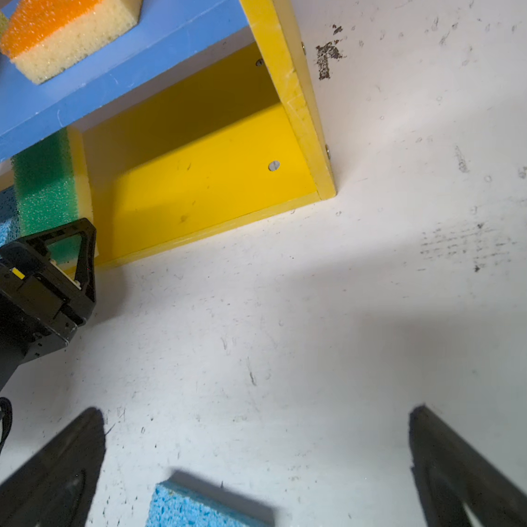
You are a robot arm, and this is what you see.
[request] If a laser dot intended for the orange sponge near (80, 7) fell on the blue sponge near (179, 506), would the dot be off to the right or left of where it should be?
A: right
B: left
[reply] A
[request] If this photo were flipped top to bottom, which half would the blue sponge near (179, 506) appear in, left or right?
A: right
B: left
[reply] B
[request] To tow the orange sponge near (80, 7) closer to the centre of the photo, which side of it should the rope be tied to, left or right?
A: right
B: left
[reply] A
